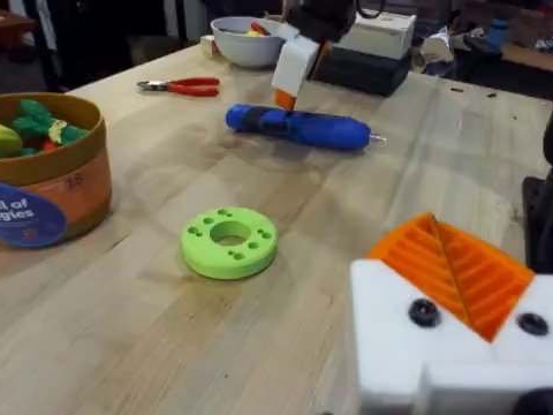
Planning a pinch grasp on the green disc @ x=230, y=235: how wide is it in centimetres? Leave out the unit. 8.6
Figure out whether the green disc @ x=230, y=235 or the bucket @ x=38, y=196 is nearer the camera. bucket
